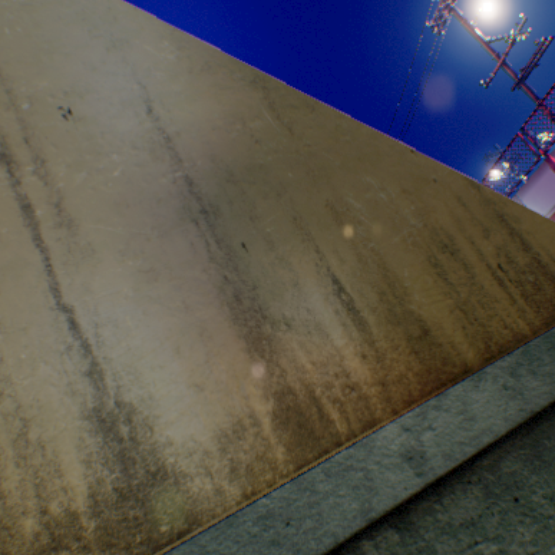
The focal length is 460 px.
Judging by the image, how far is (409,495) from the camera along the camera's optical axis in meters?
1.14

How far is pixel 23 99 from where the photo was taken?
1.78 m

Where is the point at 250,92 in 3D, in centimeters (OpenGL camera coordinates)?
(-10, 76, -194)

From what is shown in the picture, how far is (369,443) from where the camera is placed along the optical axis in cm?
119

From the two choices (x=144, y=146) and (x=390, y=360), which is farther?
(x=144, y=146)

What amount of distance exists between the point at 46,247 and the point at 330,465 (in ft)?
3.58

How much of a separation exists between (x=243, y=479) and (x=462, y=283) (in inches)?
39.0

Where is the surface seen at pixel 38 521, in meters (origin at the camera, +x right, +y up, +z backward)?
(-0.58, -0.60, -1.15)

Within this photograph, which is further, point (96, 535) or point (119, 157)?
point (119, 157)

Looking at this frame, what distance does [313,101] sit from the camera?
1956 mm

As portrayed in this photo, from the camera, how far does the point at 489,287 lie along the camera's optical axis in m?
1.60

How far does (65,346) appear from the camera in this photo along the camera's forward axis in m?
1.36

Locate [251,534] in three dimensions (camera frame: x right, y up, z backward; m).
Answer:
(-0.06, -0.61, -1.07)

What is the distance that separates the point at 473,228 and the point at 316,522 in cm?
120

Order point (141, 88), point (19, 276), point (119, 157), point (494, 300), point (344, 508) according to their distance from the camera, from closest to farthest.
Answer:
point (344, 508) < point (19, 276) < point (494, 300) < point (119, 157) < point (141, 88)

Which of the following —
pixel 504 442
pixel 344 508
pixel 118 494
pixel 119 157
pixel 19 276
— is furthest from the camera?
pixel 119 157

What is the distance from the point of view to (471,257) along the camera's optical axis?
65.2 inches

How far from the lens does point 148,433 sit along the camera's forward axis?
1265mm

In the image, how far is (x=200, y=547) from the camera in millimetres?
1052

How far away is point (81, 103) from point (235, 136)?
0.59 meters

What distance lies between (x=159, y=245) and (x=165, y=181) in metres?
0.27

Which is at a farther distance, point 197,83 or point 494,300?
point 197,83

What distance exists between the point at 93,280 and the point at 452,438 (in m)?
1.16
